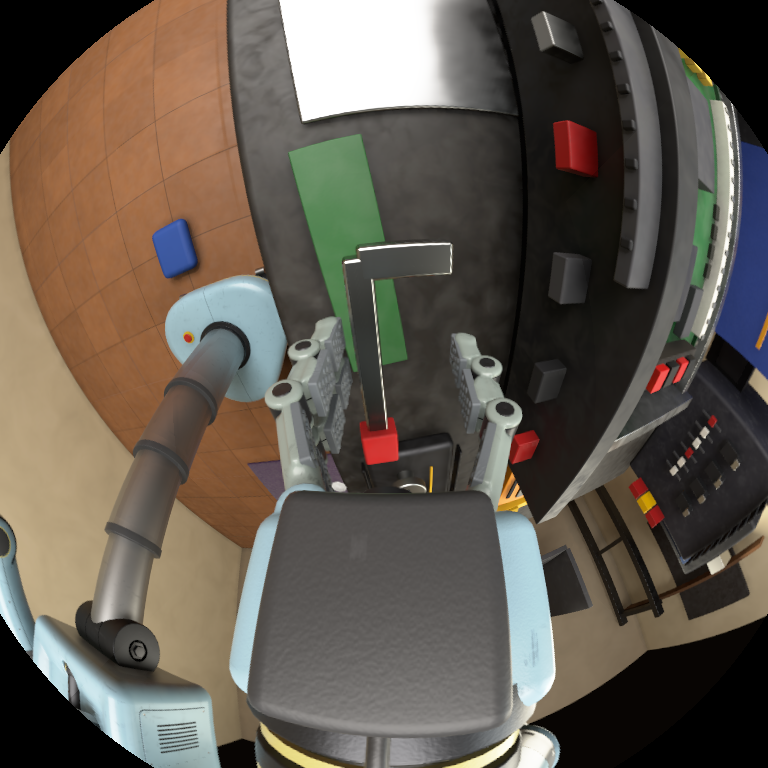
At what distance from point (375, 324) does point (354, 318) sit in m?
0.011

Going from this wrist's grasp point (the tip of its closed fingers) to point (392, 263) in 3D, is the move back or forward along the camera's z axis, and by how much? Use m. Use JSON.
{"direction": "back", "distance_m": 0.032}

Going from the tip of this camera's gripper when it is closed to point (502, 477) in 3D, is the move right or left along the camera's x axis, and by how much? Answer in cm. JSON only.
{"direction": "right", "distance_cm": 3.2}

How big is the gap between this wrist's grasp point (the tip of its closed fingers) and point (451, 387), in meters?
0.314

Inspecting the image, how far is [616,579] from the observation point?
1.642m

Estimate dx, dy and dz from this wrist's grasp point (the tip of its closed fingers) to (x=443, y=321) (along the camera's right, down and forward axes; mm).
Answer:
(75, -72, 218)

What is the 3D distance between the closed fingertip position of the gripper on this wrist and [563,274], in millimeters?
168

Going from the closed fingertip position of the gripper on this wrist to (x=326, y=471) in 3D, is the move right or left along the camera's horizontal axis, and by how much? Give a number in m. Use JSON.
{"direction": "left", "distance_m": 0.031}

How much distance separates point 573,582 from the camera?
1.271m

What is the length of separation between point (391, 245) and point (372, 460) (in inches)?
5.53

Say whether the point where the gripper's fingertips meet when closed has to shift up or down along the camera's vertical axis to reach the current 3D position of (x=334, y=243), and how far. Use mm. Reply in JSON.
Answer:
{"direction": "up", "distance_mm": 142}

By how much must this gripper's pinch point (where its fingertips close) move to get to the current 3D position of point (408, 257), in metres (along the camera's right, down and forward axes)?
(0.003, -0.042, -0.033)

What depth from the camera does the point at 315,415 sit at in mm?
121

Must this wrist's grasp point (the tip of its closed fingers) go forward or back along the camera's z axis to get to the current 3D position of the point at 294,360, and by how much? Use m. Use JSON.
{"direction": "back", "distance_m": 0.031}

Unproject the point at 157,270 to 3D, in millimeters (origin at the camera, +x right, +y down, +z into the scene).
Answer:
(-974, -488, 796)

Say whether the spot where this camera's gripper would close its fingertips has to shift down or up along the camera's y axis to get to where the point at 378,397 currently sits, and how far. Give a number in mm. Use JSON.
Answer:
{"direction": "down", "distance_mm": 23}

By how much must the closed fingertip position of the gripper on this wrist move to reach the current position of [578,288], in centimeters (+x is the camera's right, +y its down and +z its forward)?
(16.7, -7.1, 4.3)

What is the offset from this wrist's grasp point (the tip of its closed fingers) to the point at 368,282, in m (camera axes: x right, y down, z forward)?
(-0.015, -0.031, -0.028)

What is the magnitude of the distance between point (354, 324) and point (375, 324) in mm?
10

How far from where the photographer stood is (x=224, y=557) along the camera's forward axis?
223.2 cm
